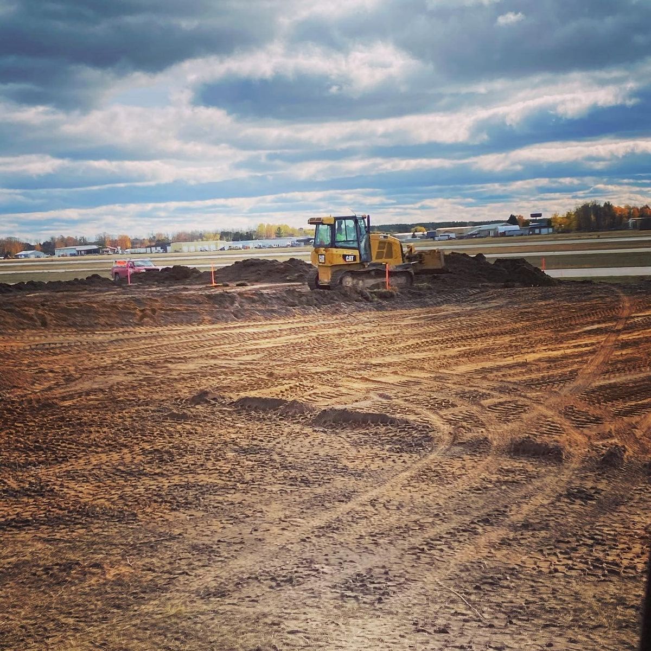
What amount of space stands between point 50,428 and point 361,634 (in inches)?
275

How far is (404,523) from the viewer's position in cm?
645

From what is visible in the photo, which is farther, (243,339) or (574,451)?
(243,339)

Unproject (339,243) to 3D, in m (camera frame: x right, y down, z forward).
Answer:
(0.54, -3.17, 27.45)

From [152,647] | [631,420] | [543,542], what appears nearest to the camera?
[152,647]

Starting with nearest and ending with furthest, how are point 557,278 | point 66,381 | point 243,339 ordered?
1. point 66,381
2. point 243,339
3. point 557,278

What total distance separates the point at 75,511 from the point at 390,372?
769cm

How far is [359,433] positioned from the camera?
948 cm

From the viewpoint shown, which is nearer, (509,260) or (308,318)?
(308,318)

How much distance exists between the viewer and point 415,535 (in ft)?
20.3

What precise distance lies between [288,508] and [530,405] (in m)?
5.22

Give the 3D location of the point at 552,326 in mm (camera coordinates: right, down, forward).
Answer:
(6281, 38, 19547)

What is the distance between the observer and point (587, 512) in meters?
6.65

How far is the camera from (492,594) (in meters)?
5.16

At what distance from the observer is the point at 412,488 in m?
7.36

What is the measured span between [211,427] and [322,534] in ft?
13.5

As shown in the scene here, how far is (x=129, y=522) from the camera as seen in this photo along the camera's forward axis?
6.70m

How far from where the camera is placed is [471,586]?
528 cm

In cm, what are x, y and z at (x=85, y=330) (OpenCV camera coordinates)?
(-698, 15, 2059)

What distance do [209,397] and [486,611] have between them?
7.46m

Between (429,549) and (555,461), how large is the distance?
2868 mm

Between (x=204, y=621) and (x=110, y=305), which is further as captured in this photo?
(x=110, y=305)

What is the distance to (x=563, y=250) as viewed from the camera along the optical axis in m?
66.1
